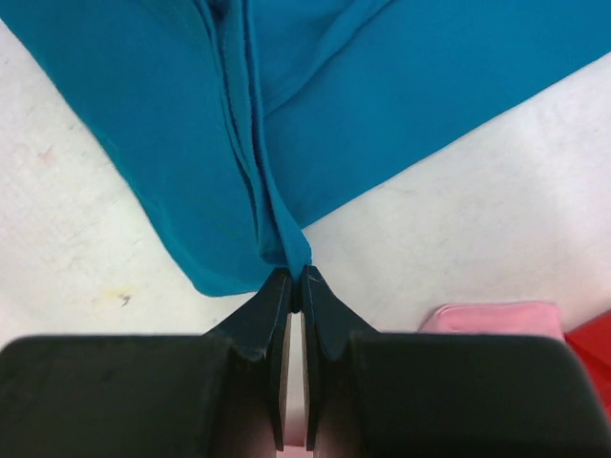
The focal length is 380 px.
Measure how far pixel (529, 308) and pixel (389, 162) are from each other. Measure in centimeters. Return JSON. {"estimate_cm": 14.7}
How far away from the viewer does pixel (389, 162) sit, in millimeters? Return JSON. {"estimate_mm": 233}
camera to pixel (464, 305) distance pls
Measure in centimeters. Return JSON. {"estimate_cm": 26.2}
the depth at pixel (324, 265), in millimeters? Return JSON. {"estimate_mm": 249}
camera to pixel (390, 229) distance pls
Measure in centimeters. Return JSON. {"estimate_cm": 24.6}
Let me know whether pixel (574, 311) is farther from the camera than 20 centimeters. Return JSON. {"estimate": true}
